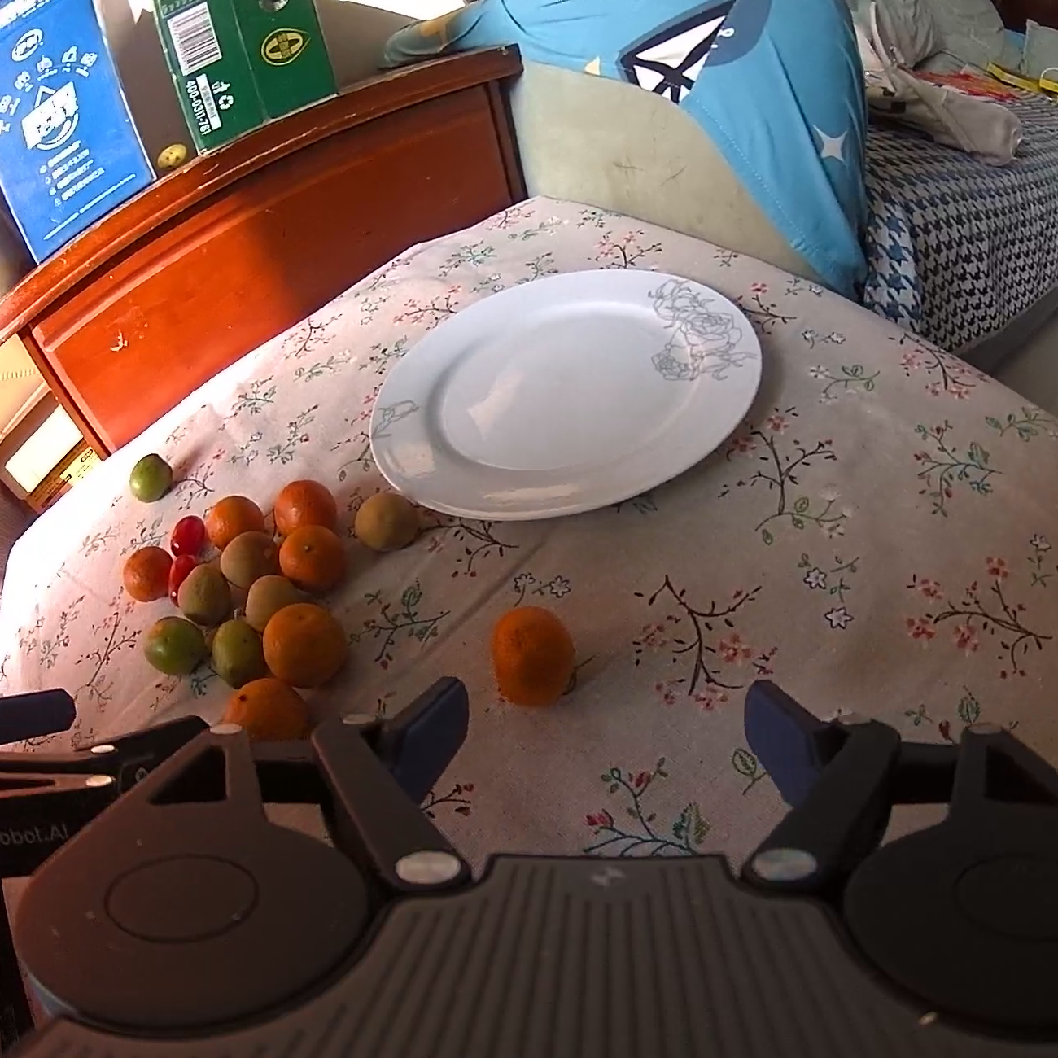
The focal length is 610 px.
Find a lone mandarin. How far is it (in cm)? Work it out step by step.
Location: (533, 656)
Edges: (529, 606), (537, 707)
Size in pixels = sqrt((537 - 529)^2 + (707 - 606)^2) = 101 px
Real size ≈ 3.3 cm
Depth = focal length * real size / size in pixels = 610 * 3.3 / 101 = 19.9 cm
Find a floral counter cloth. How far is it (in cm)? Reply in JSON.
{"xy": [899, 570], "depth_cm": 21.4}
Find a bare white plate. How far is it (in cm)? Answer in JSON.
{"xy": [566, 391], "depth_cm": 30.3}
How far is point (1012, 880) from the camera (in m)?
0.046
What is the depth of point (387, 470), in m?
0.274
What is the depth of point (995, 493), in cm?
22.6
